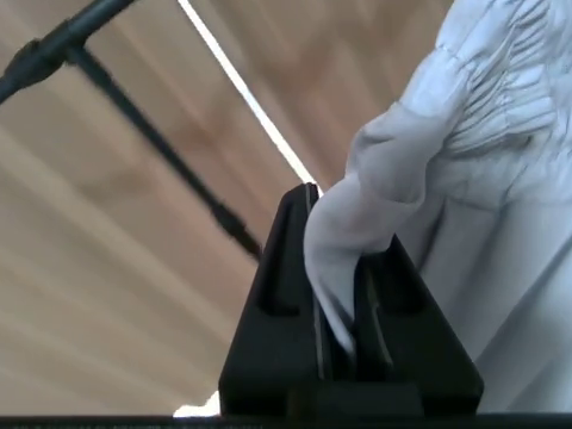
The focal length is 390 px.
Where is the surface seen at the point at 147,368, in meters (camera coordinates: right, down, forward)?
(-0.392, 0.435, 1.088)

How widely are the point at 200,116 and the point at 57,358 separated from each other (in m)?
0.772

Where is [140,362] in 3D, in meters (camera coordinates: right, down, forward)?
(-0.406, 0.412, 1.073)

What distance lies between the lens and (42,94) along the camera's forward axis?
0.675 meters

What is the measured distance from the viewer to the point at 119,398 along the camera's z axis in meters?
1.139

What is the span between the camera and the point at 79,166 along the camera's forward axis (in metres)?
0.755

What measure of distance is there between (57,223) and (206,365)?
0.565 metres

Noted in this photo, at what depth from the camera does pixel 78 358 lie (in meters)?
1.030

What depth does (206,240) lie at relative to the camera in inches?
35.10

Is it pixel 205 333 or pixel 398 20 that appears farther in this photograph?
pixel 205 333

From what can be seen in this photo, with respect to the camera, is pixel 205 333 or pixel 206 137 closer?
pixel 206 137

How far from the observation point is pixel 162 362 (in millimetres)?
1081

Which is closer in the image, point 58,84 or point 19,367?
point 58,84

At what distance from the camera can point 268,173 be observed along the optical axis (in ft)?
2.681

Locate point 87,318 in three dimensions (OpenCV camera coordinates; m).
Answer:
(-0.494, 0.259, 0.963)

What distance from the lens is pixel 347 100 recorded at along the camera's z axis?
761 mm

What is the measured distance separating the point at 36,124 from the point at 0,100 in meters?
0.123

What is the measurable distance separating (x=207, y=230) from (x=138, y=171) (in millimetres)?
196

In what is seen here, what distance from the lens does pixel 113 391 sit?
1.121 meters

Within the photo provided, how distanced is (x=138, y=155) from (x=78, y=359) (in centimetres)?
63.3

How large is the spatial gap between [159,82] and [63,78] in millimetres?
156
